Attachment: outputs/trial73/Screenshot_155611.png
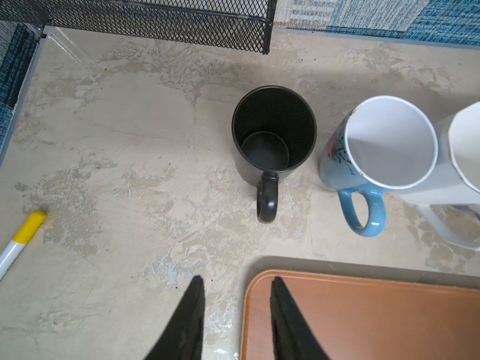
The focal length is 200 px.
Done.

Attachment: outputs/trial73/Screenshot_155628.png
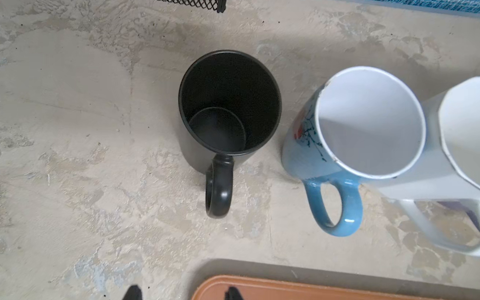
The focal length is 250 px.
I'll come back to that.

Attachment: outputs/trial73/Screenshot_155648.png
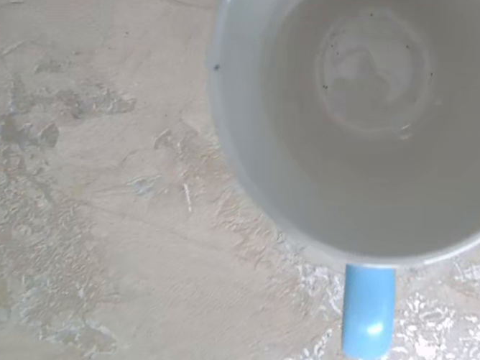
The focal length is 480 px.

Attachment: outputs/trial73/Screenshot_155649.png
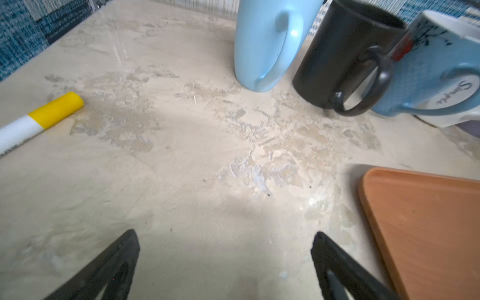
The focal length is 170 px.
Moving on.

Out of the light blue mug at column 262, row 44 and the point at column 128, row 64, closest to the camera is the light blue mug at column 262, row 44.
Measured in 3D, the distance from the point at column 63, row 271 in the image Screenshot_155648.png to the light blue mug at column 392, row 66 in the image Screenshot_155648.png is 17.3 cm.
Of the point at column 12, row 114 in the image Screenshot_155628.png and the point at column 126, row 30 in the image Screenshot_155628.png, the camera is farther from the point at column 126, row 30 in the image Screenshot_155628.png.
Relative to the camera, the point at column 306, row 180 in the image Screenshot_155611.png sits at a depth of 27.4 cm.
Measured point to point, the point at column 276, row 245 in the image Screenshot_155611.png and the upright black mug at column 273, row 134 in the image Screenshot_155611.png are 13.9 cm apart.
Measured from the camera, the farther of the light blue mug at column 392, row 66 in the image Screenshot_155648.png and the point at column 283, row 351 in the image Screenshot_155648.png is the point at column 283, row 351 in the image Screenshot_155648.png.
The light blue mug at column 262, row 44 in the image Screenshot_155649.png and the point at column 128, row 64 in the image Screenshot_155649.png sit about 16.7 cm from each other.
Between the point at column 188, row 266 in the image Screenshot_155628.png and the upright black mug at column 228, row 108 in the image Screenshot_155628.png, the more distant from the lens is the upright black mug at column 228, row 108 in the image Screenshot_155628.png.
